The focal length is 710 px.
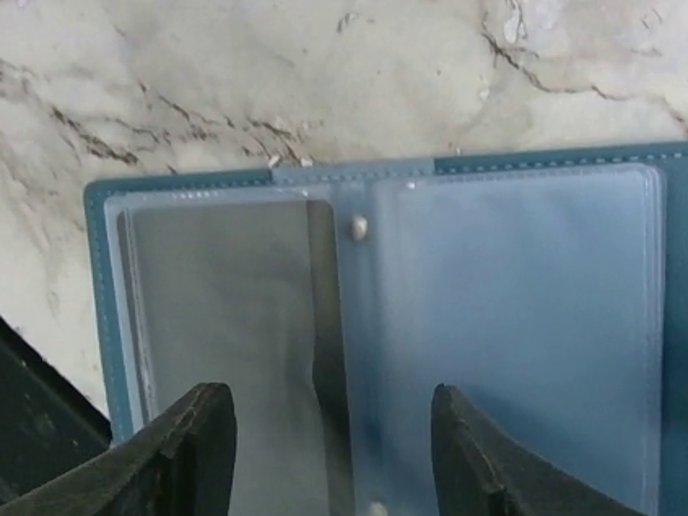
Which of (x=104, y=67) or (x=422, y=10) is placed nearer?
(x=422, y=10)

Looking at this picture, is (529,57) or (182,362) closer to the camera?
(529,57)

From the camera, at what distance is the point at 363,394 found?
0.169m

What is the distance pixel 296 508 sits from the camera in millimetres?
181

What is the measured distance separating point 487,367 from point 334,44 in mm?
81

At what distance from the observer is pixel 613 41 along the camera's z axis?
0.145 metres

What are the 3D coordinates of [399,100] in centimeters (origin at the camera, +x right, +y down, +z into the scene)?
(1.3, -3.6, 16.3)

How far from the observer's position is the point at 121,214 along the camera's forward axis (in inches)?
7.49

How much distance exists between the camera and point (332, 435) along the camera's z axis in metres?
0.174

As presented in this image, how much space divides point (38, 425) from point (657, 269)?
0.186m

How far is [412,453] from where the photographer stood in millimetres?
166

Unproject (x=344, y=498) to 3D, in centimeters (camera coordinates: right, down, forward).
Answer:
(0.0, 6.1, 17.6)

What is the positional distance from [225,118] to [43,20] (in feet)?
0.200

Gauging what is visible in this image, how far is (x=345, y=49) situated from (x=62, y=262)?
10.4 centimetres

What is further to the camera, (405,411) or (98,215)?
(98,215)

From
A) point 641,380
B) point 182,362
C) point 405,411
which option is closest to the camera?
point 641,380

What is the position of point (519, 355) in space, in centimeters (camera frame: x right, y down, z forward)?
(3.8, 2.1, 15.0)

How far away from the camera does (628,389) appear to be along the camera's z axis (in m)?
0.142

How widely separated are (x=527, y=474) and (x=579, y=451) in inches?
2.55

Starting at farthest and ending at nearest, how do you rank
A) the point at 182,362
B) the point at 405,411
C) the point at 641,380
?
the point at 182,362
the point at 405,411
the point at 641,380

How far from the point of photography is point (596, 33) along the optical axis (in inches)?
5.76

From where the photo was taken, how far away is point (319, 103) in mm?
170

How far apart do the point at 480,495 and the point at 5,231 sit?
17.7cm
